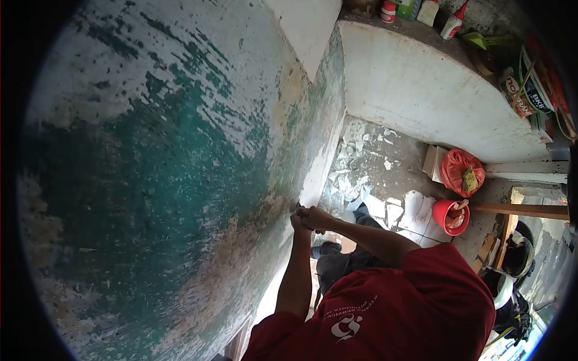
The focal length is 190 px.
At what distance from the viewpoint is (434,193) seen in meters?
1.174

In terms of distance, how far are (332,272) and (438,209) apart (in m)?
1.006

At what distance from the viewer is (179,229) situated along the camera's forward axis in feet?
0.566

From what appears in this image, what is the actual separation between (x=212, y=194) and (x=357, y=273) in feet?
1.395

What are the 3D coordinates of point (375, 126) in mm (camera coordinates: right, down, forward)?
(553, -440, 1213)

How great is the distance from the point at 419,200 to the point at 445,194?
0.238 metres

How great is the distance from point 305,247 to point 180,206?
41.9 centimetres

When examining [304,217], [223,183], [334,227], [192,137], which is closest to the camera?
[192,137]

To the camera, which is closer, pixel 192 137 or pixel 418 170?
pixel 192 137

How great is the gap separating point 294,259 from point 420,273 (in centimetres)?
33.8

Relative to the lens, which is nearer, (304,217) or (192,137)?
(192,137)

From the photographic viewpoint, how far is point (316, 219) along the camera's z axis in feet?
1.729

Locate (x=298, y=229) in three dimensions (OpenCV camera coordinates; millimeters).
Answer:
(-1, 133, 572)

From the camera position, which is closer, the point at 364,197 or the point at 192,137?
the point at 192,137

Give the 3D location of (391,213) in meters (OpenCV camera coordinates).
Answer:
(0.695, 0.200, 1.271)

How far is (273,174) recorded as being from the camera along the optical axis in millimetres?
386

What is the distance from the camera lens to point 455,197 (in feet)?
3.497

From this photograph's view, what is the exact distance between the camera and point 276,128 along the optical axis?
1.050 feet

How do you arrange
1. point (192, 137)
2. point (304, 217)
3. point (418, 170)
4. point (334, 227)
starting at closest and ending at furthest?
point (192, 137) → point (334, 227) → point (304, 217) → point (418, 170)

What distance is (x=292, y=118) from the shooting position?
1.226 feet

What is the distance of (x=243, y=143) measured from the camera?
243mm

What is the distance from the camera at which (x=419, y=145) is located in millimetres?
1174

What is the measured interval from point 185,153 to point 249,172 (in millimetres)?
140
